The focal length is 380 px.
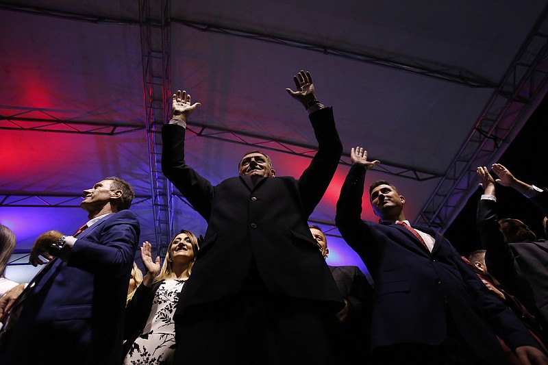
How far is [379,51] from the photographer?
536 cm

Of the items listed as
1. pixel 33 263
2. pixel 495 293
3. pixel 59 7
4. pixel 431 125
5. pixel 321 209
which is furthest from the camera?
pixel 321 209

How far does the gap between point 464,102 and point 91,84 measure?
5.64 meters

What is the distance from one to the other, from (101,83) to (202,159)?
223 centimetres

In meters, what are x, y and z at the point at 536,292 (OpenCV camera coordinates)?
(1.52, 0.64, 2.22)

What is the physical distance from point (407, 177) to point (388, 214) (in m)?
4.68

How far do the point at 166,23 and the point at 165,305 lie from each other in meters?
4.04

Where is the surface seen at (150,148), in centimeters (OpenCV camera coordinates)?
(-219, -61, 679)

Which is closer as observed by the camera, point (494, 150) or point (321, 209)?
point (494, 150)

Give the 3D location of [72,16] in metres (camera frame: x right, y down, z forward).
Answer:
(-2.64, -2.18, 5.02)

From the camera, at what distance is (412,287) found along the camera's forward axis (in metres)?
1.74

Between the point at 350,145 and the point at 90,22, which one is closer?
the point at 90,22

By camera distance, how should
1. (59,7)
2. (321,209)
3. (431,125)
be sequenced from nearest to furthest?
(59,7), (431,125), (321,209)

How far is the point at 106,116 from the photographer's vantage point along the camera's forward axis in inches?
257

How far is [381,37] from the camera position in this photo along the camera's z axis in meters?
5.20

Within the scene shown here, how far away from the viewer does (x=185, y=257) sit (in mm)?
3098

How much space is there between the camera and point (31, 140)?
663 centimetres

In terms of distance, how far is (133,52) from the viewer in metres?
5.55

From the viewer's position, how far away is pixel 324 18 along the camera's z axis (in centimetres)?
506

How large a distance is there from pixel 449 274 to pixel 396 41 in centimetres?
418

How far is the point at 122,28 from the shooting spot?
5262mm

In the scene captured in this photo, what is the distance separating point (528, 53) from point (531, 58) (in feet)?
0.46
